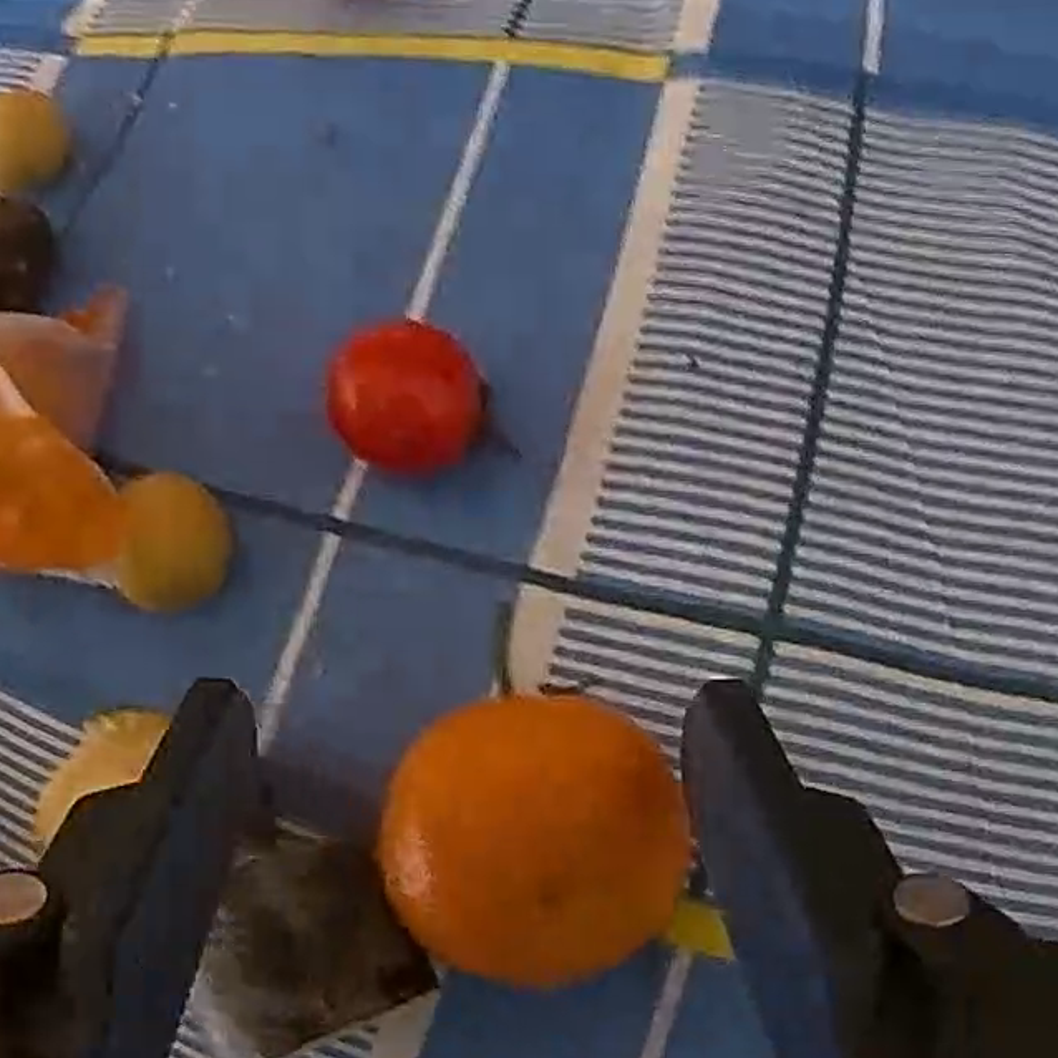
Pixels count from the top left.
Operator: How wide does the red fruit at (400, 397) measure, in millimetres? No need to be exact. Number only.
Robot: 26
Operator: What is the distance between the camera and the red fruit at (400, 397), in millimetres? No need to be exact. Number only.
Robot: 168
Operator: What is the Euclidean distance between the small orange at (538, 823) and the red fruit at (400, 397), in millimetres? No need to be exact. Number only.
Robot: 75
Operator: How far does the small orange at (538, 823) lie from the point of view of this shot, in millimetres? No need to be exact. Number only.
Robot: 120
